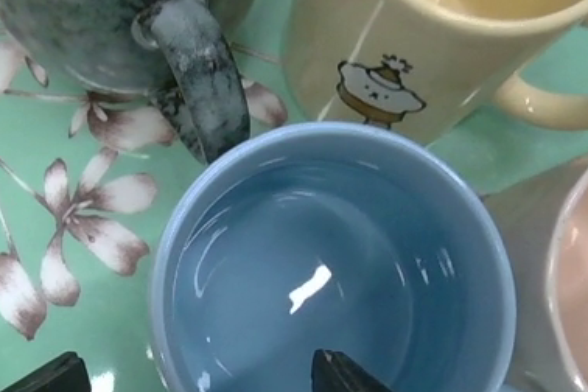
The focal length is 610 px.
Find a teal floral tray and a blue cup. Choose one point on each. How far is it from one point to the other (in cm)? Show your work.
Teal floral tray: pixel (24, 190), depth ≈ 23.2 cm
Blue cup: pixel (327, 234), depth ≈ 21.3 cm
Offset across the image ≈ 11.4 cm
Depth offset = 23.2 - 21.3 = 1.9 cm
Total distance = √(offset across the image² + depth offset²) = √(11.4² + 1.9²) = 11.6 cm
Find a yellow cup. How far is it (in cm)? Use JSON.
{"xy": [420, 11], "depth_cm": 14.5}
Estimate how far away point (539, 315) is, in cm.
15.1
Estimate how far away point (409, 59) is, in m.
0.165
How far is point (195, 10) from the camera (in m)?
0.160
